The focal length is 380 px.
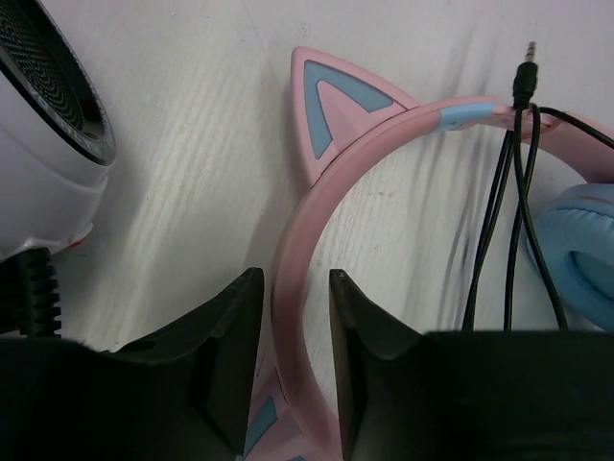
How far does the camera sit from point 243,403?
110 mm

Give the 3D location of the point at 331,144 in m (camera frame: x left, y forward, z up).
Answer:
(-0.008, 0.136, 0.033)

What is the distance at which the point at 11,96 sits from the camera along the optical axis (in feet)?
0.207

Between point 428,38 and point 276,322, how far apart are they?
5.57 inches

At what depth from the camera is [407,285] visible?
17.2 centimetres

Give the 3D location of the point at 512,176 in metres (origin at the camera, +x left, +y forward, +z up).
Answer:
(-0.101, 0.185, 0.029)

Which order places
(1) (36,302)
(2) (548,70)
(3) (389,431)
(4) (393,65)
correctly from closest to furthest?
(3) (389,431) → (1) (36,302) → (4) (393,65) → (2) (548,70)

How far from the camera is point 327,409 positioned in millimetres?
147

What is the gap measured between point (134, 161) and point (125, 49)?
4.1 centimetres

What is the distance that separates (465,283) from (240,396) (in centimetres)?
12.3

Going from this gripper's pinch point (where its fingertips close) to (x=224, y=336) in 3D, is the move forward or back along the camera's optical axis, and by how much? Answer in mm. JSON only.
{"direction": "back", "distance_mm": 62}

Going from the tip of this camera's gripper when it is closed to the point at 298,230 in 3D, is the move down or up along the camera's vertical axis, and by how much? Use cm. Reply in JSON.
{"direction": "up", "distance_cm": 1.8}

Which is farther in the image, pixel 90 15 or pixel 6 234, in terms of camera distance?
pixel 90 15

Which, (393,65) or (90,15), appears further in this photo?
(393,65)

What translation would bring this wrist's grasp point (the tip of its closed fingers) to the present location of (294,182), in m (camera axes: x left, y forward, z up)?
(0.001, 0.007, 0.038)

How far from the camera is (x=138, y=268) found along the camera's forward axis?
0.142 meters

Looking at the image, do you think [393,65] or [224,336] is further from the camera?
[393,65]

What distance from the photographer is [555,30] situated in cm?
18.8

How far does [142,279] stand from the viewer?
0.467ft

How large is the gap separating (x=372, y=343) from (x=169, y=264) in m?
0.097

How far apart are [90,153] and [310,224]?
0.075 m

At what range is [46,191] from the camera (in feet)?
0.245

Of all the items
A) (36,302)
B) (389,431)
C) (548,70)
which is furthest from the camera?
(548,70)

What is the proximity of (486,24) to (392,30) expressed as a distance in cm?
5.1

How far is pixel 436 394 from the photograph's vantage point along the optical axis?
0.120 feet

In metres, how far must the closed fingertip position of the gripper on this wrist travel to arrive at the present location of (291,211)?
0.027

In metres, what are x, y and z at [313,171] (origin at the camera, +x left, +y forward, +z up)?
(-0.001, 0.135, 0.023)
